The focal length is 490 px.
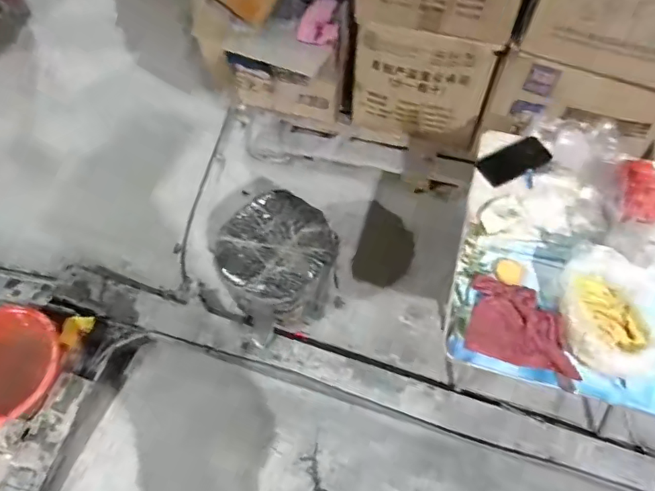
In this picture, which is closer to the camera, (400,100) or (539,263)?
(539,263)

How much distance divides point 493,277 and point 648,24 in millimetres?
697

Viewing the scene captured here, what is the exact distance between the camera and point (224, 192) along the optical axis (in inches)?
70.22

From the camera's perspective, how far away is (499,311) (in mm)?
974

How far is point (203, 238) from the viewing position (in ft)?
5.676

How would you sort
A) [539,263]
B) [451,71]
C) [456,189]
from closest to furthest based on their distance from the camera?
1. [539,263]
2. [451,71]
3. [456,189]

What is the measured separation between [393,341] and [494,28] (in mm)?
889

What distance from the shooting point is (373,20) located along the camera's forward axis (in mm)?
1387

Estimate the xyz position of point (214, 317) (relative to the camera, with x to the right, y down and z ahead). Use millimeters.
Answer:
(-337, 217, 1472)

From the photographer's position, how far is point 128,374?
56.20 inches

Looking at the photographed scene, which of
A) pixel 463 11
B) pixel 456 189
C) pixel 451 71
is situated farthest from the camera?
pixel 456 189

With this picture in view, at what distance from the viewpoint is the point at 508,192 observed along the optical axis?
1.116 metres

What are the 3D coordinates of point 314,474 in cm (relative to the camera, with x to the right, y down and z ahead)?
(-3.3, 59.6, 128.3)

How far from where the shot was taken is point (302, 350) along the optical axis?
4.583 ft

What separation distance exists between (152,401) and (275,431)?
1.212ft

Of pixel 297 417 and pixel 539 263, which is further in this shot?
pixel 297 417

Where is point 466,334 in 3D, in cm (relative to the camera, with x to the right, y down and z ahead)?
(26.8, 17.2, 96.0)

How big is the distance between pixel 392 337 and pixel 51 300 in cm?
109.7

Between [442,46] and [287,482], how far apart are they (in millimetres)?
1245

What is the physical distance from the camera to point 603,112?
50.72 inches

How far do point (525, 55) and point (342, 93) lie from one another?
57.6 centimetres

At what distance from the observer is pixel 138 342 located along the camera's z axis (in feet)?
4.753

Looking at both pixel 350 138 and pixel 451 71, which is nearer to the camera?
pixel 451 71
